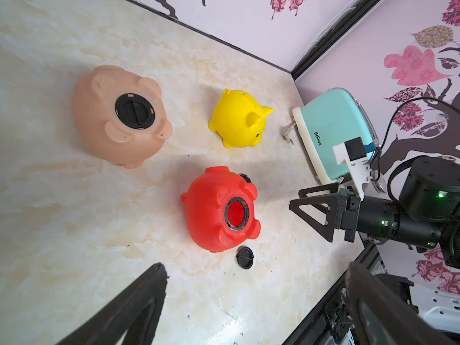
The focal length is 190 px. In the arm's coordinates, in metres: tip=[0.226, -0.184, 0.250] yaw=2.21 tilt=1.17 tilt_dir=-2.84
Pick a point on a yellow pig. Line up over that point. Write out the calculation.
Yellow pig: pixel (237, 121)
Going straight down, the gripper lands at: (143, 292)
Error right in the image: about 0.078 m
Error up in the image: about 0.269 m
Image right, in the arm's axes = (cos(yaw), sin(yaw)) = (cos(2.21), sin(2.21)) = (-0.597, 0.803)
Image up, in the arm's axes = (-sin(yaw), cos(yaw)) = (-0.803, -0.597)
Move = error right * image right + error up * image up = 0.078 * (-0.597, 0.803) + 0.269 * (-0.803, -0.597) = (-0.263, -0.098) m
Target = tip + move = (0.226, -0.184) + (-0.263, -0.098) = (-0.037, -0.282) m
Length of the move = sqrt((-0.263)^2 + (-0.098)^2) = 0.281 m
Already lined up (within 0.02 m)? 0.281 >= 0.02, so no
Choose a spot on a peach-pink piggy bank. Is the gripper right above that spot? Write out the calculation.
Peach-pink piggy bank: pixel (122, 124)
Going straight down, the gripper lands at: (143, 292)
Error right in the image: about -0.087 m
Error up in the image: about 0.152 m
Image right, in the arm's axes = (cos(yaw), sin(yaw)) = (cos(2.21), sin(2.21)) = (-0.597, 0.803)
Image up, in the arm's axes = (-sin(yaw), cos(yaw)) = (-0.803, -0.597)
Move = error right * image right + error up * image up = -0.087 * (-0.597, 0.803) + 0.152 * (-0.803, -0.597) = (-0.070, -0.161) m
Target = tip + move = (0.226, -0.184) + (-0.070, -0.161) = (0.156, -0.345) m
Length of the move = sqrt((-0.070)^2 + (-0.161)^2) = 0.176 m
Lined up (within 0.02 m)? 0.176 >= 0.02, so no
